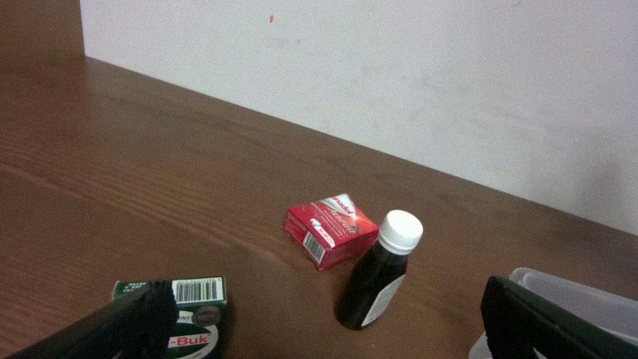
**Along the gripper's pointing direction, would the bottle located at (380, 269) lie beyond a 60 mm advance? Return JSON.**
{"result": true}

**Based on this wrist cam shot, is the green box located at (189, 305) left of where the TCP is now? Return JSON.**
{"result": true}

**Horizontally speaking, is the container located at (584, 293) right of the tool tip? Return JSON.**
{"result": true}

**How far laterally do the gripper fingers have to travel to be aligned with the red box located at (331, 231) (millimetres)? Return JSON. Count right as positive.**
{"right_mm": 10}

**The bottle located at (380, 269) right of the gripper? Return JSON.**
{"result": true}

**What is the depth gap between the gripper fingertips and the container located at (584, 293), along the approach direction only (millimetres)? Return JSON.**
{"result_mm": 119}

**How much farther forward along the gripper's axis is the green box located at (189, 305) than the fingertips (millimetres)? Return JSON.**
{"result_mm": 74}

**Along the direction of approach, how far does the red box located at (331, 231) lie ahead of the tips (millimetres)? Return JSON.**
{"result_mm": 203}

